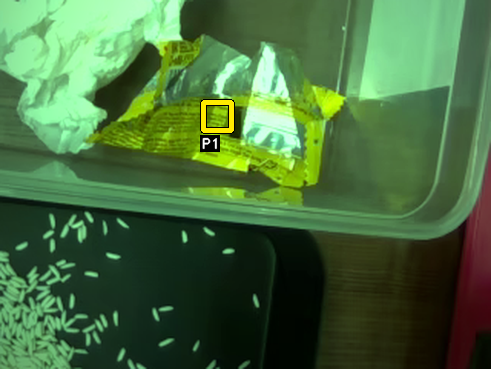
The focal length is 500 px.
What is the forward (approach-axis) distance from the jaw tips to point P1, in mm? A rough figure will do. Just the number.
115
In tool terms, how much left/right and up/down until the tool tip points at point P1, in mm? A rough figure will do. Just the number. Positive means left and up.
(+5, +8)
